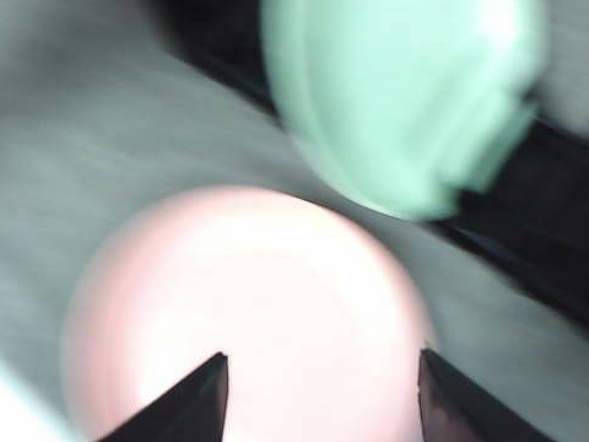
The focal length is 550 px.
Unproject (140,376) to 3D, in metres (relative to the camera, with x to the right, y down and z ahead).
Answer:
(-0.097, 0.098, 0.353)

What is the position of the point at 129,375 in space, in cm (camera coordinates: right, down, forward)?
(-10.4, 9.7, 35.3)

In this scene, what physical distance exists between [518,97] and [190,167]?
234 mm

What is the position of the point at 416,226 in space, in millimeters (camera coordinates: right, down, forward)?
(84, 4, 377)

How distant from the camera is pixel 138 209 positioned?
39.7 cm

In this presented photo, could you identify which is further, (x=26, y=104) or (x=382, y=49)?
(x=26, y=104)

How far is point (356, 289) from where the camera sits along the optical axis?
35.5cm

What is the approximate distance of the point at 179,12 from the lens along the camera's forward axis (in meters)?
0.39

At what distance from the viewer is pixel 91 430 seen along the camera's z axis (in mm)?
350

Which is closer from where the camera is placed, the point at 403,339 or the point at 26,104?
the point at 403,339

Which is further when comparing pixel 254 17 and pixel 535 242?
pixel 254 17

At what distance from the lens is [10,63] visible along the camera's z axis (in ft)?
1.46

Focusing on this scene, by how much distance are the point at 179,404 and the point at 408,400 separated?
0.27 meters

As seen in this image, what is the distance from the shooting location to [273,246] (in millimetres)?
370

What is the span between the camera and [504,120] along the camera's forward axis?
0.37 m

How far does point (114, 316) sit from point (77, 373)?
43 millimetres

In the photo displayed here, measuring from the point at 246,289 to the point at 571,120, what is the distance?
26.2 cm

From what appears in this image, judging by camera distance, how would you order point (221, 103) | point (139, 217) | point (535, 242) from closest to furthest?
point (535, 242), point (139, 217), point (221, 103)

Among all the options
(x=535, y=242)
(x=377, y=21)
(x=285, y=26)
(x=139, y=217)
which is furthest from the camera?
(x=139, y=217)

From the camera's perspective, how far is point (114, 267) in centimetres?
38.2

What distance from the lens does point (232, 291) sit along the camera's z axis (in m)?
0.36

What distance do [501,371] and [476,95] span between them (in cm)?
18.4

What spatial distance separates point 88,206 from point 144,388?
0.14 m
